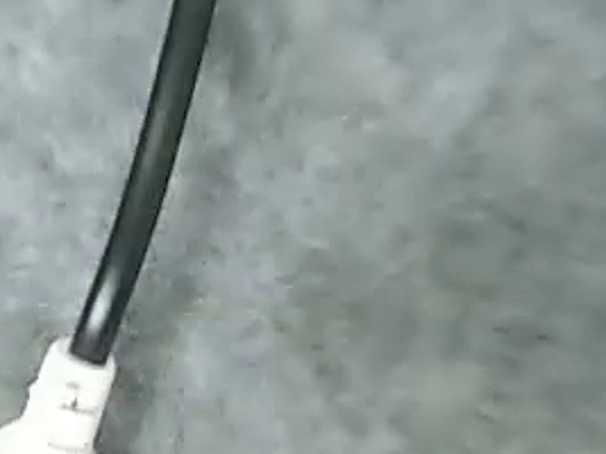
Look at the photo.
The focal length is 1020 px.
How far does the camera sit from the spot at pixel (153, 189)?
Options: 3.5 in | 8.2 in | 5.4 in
5.4 in
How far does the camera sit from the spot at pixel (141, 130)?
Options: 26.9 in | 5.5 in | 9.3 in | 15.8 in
5.5 in
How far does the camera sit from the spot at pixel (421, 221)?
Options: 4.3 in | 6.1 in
6.1 in
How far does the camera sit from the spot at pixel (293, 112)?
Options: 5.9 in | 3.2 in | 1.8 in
5.9 in
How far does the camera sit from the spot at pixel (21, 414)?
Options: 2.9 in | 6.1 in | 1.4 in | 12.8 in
6.1 in
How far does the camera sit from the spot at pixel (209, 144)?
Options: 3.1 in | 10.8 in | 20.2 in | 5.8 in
5.8 in
